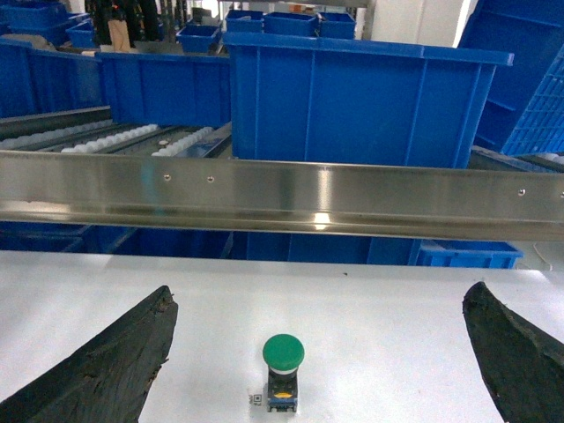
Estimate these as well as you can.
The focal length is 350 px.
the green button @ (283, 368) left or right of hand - Left
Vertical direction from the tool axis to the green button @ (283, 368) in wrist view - Down
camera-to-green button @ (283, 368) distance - 31.2 cm
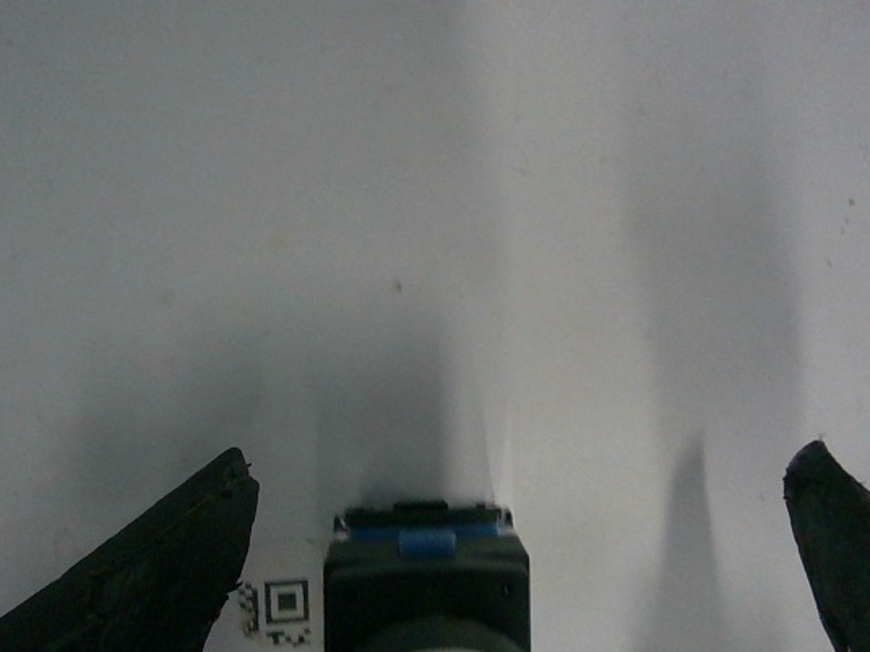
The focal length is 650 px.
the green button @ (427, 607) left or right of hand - Left
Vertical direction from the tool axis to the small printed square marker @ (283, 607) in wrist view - Down
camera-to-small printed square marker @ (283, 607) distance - 11.6 cm
